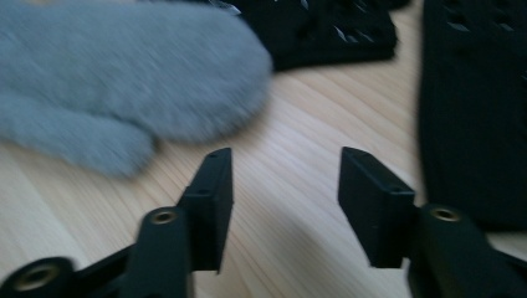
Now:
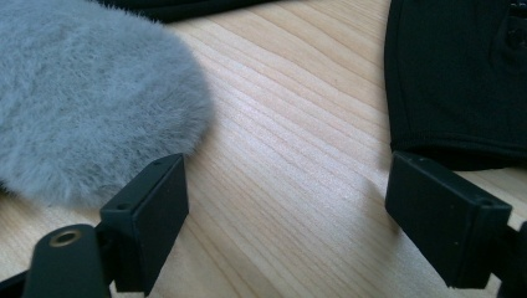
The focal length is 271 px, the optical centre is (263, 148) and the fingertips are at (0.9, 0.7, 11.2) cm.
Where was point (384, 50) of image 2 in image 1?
[419, 122]
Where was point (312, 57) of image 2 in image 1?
[354, 125]
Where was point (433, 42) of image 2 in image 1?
[461, 120]
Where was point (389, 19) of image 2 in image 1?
[422, 92]
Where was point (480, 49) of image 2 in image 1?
[500, 127]
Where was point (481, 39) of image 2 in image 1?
[501, 118]
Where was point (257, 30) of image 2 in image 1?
[303, 97]
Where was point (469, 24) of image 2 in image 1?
[490, 103]
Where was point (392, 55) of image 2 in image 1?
[426, 128]
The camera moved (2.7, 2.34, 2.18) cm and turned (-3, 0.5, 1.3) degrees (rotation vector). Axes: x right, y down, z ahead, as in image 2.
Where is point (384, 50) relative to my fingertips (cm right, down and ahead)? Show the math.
Match in image 1: (419, 122)
Lens distortion: small
Without the rotation = (419, 122) rotated by (3, -0.5, -1.3) degrees = (416, 104)
Shift in y = 104 − 50 = 54 px
Pixels from centre = 104 − 148 = -44 px
Depth = (focal length × move down − pixels from centre × move ahead) / shift = (271 × 2.34 − (-44) × 2.18) / 54 = (634.14 − (-95.92)) / 54 = 730.06 / 54 = 13.5 cm
Right of the camera = (x − centre x) × depth / focal length = (384 − 263) × 13.5 / 271 = 6.0 cm
Down from the camera = (y − centre y) × depth / focal length = (50 − 148) × 13.5 / 271 = -4.9 cm
Offset = (right, down, depth) − fingertips = (6.0, -4.9, 13.5) − (0.9, 0.7, 11.2) = (5.1, -5.6, 2.3) cm
Between the fingers? no
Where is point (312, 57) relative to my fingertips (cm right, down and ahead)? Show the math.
Match in image 1: (354, 125)
Lens distortion: small
Without the rotation = (354, 125) rotated by (3, -0.5, -1.3) degrees = (351, 109)
Shift in y = 109 − 57 = 52 px
Pixels from centre = 109 − 148 = -39 px
Depth = (focal length × move down − pixels from centre × move ahead) / shift = (271 × 2.34 − (-39) × 2.18) / 52 = (634.14 − (-85.02)) / 52 = 719.16 / 52 = 13.8 cm
Right of the camera = (x − centre x) × depth / focal length = (312 − 263) × 13.8 / 271 = 2.5 cm
Down from the camera = (y − centre y) × depth / focal length = (57 − 148) × 13.8 / 271 = -4.6 cm
Offset = (right, down, depth) − fingertips = (2.5, -4.6, 13.8) − (0.9, 0.7, 11.2) = (1.6, -5.3, 2.6) cm
Between the fingers? no
